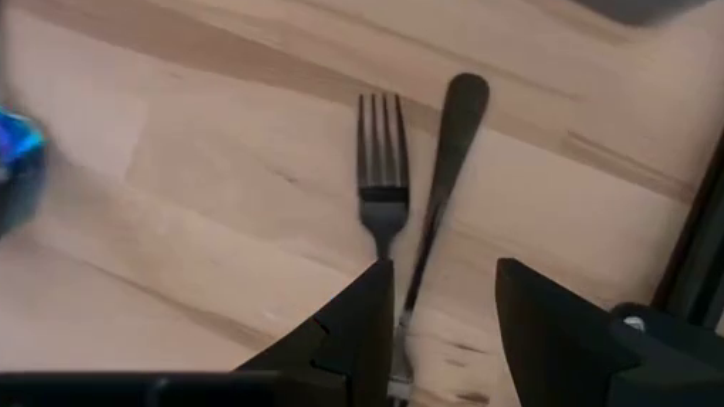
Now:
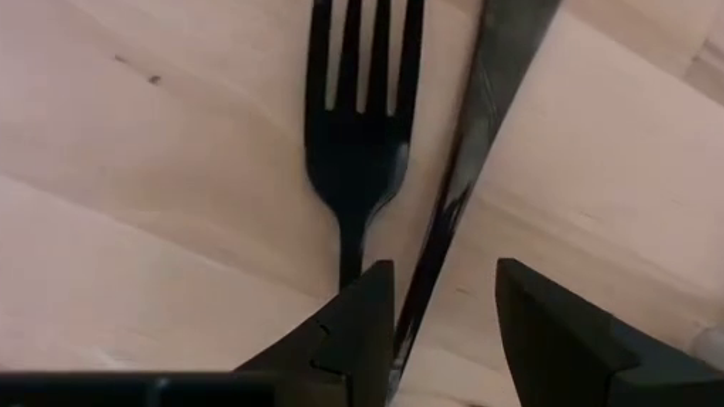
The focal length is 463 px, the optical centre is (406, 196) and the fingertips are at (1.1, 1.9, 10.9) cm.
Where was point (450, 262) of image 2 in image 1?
[433, 260]
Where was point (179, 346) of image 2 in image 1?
[300, 307]
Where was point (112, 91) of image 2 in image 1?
[272, 186]
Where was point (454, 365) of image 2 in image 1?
[442, 319]
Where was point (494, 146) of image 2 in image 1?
[450, 199]
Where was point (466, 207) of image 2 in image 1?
[440, 232]
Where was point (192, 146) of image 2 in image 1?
[308, 209]
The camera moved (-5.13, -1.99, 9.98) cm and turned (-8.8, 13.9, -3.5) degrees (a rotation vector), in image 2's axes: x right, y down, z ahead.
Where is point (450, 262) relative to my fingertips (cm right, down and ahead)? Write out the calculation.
Same point in image 1: (433, 260)
Lens distortion: small
Corrected for the turn = (433, 260) rotated by (8.8, -13.9, 3.5) degrees = (318, 187)
Disparity in x = 318 - 450 = -132 px
Pixels from centre = 318 - 406 = -88 px
Depth = (focal length * move right - pixels from centre * move ahead) / disparity = (463 * (-5.13) - (-88) * 9.98) / (-132) = (-2375.19 - (-878.24)) / (-132) = -1496.95 / (-132) = 11.3 cm
Right of the camera = (x - centre x) * depth / focal length = (450 - 406) * 11.3 / 463 = 1.1 cm
Down from the camera = (y - centre y) * depth / focal length = (262 - 196) * 11.3 / 463 = 1.6 cm
From the fingertips = (right, down, depth) - fingertips = (1.1, 1.6, 11.3) - (1.1, 1.9, 10.9) = (0.0, -0.3, 0.4) cm
Would closing now pinch that exact spot? maybe
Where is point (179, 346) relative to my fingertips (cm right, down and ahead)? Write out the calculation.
Same point in image 1: (300, 307)
Lens distortion: small
Corrected for the turn = (300, 307) rotated by (8.8, -13.9, 3.5) degrees = (171, 230)
Disparity in y = 230 - 346 = -116 px
Pixels from centre = 230 - 196 = 34 px
Depth = (focal length * move down - pixels from centre * move ahead) / disparity = (463 * (-1.99) - 34 * 9.98) / (-116) = (-921.37 - 339.32) / (-116) = -1260.69 / (-116) = 10.9 cm
Right of the camera = (x - centre x) * depth / focal length = (179 - 406) * 10.9 / 463 = -5.3 cm
Down from the camera = (y - centre y) * depth / focal length = (346 - 196) * 10.9 / 463 = 3.5 cm
From the fingertips = (right, down, depth) - fingertips = (-5.3, 3.5, 10.9) - (1.1, 1.9, 10.9) = (-6.4, 1.6, 0.0) cm
Would closing now pinch that exact spot? no
